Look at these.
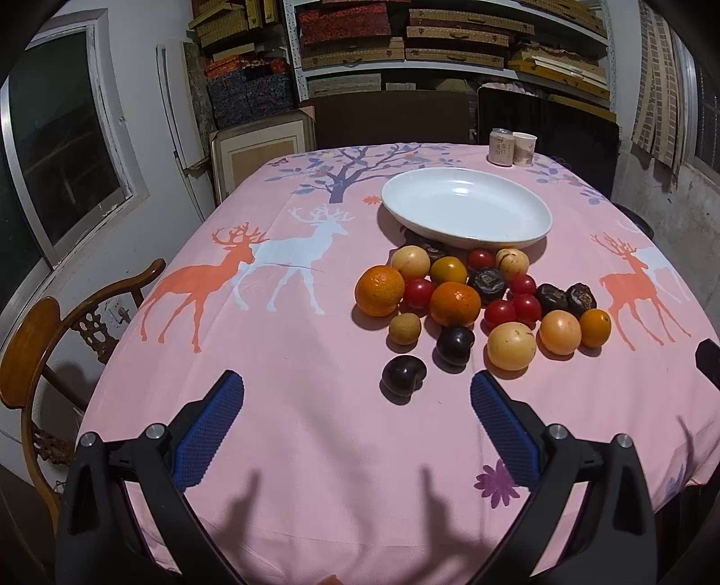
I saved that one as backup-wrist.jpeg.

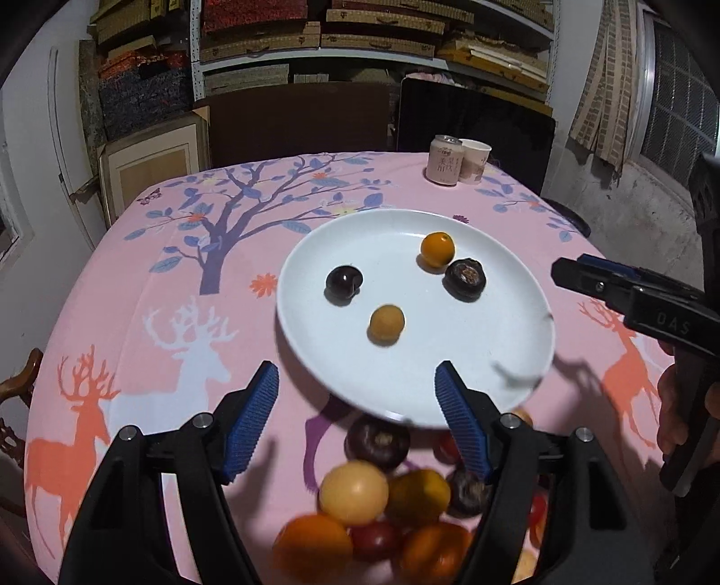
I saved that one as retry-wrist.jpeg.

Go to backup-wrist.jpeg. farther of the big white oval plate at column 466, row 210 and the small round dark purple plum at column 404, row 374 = big white oval plate
